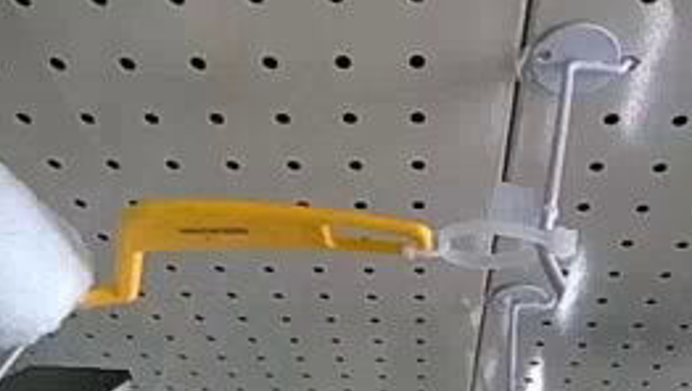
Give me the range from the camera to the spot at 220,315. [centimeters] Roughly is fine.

Its depth is about 39 cm.

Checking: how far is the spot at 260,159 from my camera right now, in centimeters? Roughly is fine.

That's 27 cm.

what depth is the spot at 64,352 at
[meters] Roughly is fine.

0.45 m from the camera.

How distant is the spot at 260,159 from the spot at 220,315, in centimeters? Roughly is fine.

~16 cm

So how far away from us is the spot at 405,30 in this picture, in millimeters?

Roughly 211 mm.

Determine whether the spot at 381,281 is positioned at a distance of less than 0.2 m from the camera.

no

